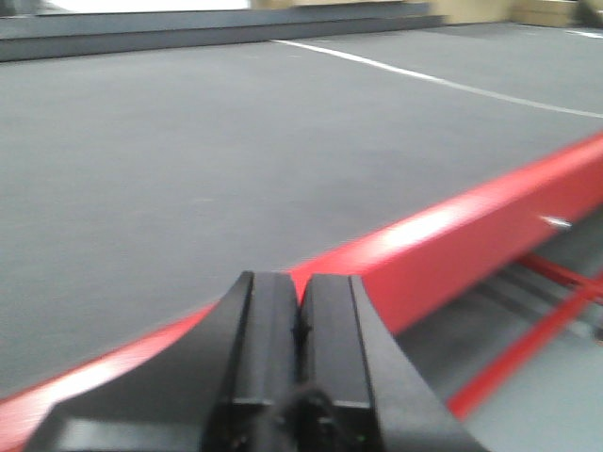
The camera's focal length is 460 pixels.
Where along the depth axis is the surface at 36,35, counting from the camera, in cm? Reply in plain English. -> The depth is 100.9 centimetres.
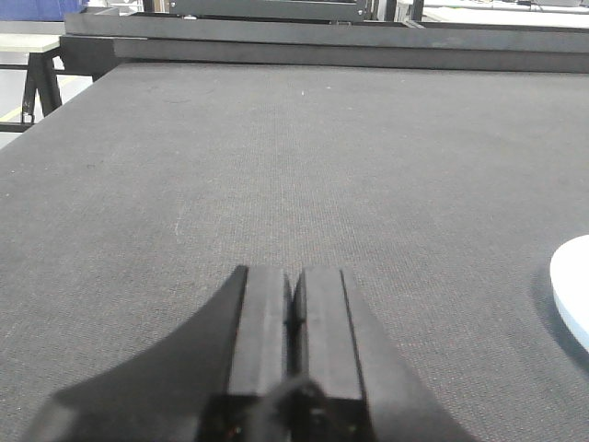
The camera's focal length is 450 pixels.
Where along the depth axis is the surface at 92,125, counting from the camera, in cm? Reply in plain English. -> The depth is 59.9 centimetres.
